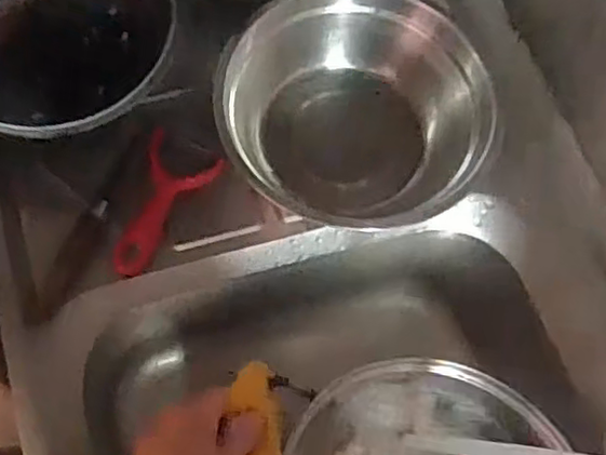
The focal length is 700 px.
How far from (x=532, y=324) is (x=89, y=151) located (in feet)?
1.36

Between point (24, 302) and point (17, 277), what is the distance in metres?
0.02

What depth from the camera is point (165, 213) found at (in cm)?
62.2

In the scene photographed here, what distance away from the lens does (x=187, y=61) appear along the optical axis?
704 mm

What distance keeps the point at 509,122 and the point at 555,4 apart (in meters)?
0.11

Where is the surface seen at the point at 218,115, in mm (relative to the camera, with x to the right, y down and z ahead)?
(-73, -94, 591)

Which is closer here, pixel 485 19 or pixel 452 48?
pixel 452 48

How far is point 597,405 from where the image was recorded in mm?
623

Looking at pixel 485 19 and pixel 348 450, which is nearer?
pixel 348 450

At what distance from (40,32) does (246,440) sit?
43.1cm

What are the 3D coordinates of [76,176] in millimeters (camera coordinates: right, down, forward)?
(-206, -46, 616)

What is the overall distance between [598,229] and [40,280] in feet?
1.63

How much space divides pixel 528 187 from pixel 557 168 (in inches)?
1.16

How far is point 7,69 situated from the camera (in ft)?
2.10

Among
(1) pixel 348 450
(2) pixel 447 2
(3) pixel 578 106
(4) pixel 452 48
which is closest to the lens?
(1) pixel 348 450

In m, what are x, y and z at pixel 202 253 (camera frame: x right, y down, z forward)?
(-0.092, 0.024, 0.628)

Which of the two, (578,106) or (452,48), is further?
(578,106)

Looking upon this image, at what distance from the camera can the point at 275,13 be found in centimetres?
61.8

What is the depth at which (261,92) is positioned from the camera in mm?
648

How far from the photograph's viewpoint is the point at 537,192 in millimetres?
717

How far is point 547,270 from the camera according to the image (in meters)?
0.70

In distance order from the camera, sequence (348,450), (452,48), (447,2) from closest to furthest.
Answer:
(348,450) → (452,48) → (447,2)

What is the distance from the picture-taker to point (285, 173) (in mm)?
662
